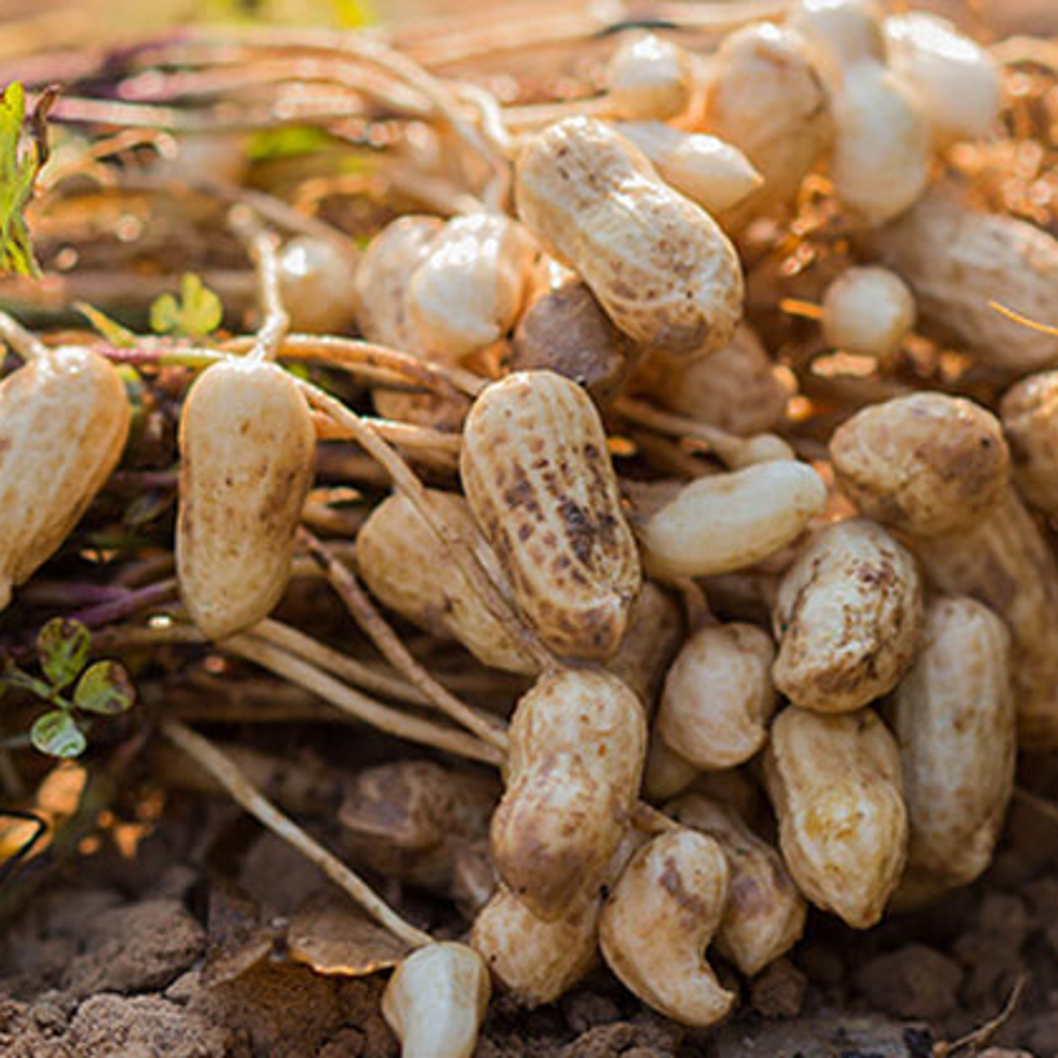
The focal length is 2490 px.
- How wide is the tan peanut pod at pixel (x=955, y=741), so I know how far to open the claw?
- approximately 1.5 centimeters
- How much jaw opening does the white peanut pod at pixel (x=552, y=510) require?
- approximately 1.7 centimeters
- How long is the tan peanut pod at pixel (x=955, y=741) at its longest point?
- approximately 3.7 centimeters
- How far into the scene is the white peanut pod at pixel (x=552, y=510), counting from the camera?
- approximately 29.6 centimeters
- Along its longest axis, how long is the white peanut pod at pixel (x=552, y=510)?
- approximately 3.5 centimeters
